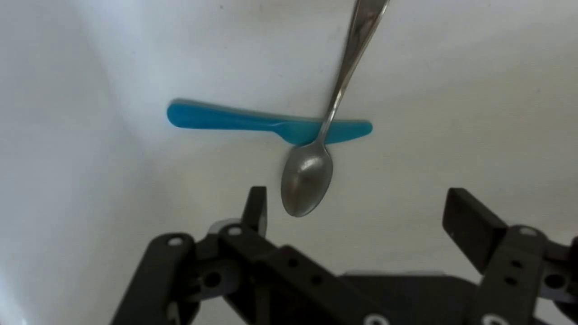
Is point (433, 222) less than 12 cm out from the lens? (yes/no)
no

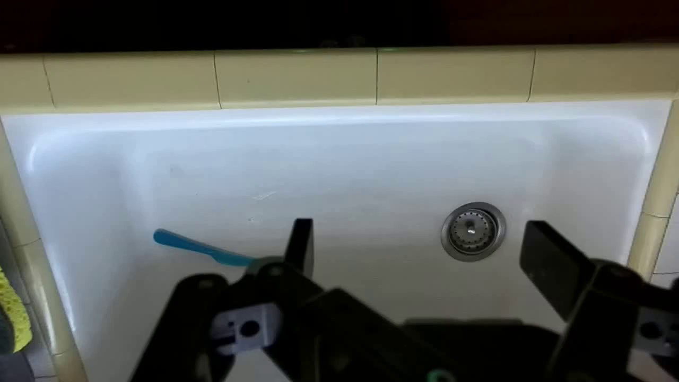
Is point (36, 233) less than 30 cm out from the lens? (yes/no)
no

